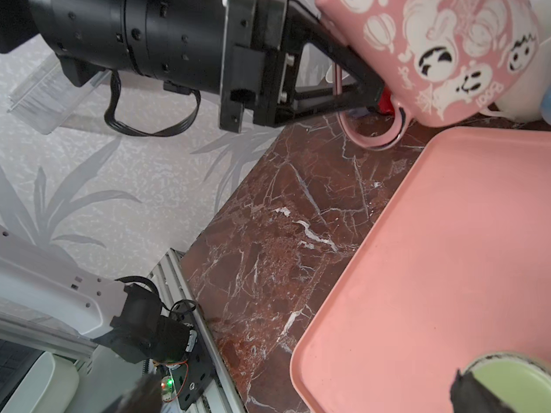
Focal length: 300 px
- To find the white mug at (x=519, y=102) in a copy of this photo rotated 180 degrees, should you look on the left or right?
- left
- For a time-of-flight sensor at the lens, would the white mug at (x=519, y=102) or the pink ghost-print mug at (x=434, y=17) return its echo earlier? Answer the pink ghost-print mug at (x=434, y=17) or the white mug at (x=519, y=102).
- the pink ghost-print mug
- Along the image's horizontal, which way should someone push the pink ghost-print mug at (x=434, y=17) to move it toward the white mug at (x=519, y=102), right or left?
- right
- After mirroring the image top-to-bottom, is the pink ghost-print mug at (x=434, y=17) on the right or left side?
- right
